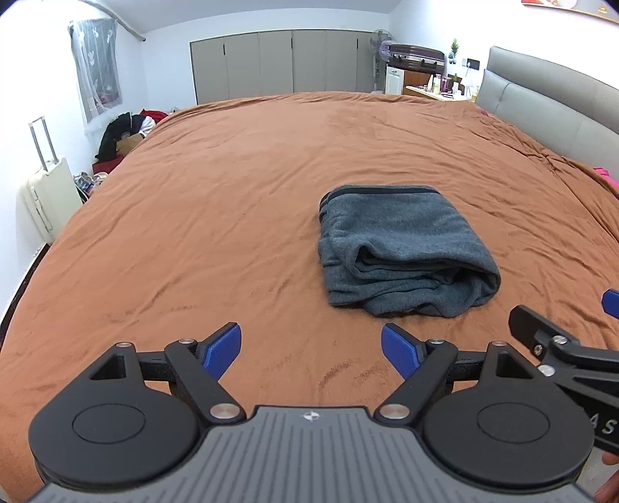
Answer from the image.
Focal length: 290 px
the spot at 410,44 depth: 257.9cm
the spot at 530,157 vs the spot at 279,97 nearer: The spot at 530,157
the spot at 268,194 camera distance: 61.7cm
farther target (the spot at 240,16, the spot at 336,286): The spot at 240,16
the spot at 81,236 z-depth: 50.9cm
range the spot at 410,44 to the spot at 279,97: 243.9cm
